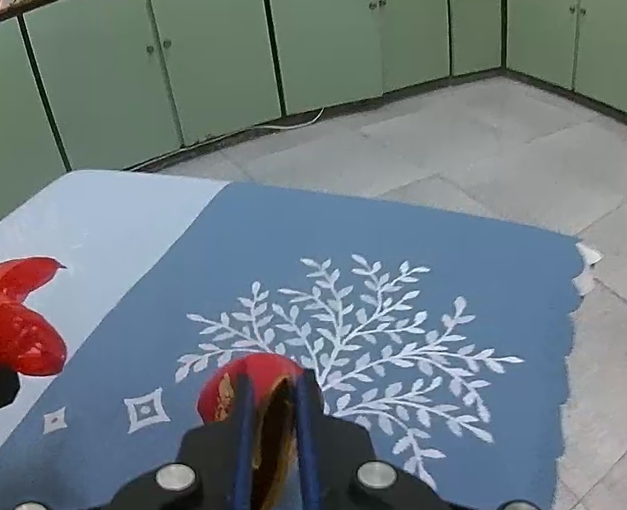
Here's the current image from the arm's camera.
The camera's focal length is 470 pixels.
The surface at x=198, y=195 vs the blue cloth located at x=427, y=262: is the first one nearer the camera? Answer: No
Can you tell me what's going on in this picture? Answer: A dark gripper is at a red and gold object over a blue surface decorated with a white leafy design, with green cabinets and a grey tiled floor behind.
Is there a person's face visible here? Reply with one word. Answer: No
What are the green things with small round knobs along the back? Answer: Cabinet doors
